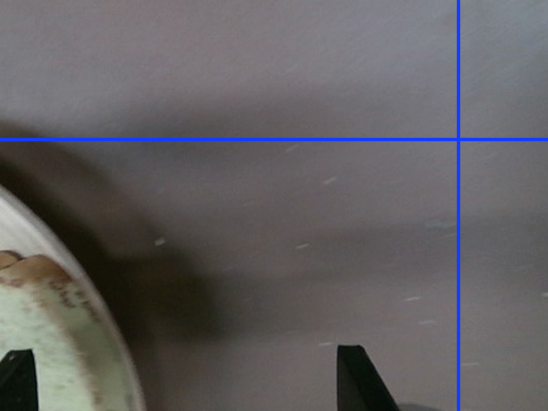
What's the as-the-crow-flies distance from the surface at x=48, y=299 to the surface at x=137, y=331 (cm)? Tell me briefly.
Looks like 6.9 cm.
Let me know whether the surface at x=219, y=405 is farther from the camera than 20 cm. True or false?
True.
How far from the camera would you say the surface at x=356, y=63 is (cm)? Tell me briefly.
Around 22.6 cm.
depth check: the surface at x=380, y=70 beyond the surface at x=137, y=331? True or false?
False.
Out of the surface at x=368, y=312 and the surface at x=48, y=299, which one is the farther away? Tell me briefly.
The surface at x=368, y=312 sits farther back.
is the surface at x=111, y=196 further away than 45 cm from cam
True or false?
False.
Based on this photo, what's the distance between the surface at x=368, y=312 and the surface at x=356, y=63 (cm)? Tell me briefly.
It comes to 11.6 cm.
